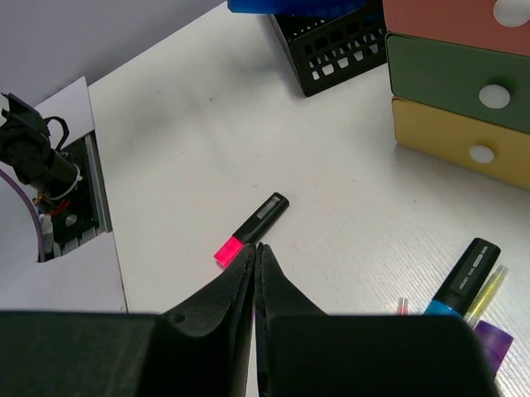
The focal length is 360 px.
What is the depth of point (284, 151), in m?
0.467
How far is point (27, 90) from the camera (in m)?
0.728
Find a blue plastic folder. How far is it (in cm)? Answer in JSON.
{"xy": [325, 2], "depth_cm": 44.9}
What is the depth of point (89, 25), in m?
0.689
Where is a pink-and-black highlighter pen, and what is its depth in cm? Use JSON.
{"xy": [265, 216], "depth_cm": 41.0}
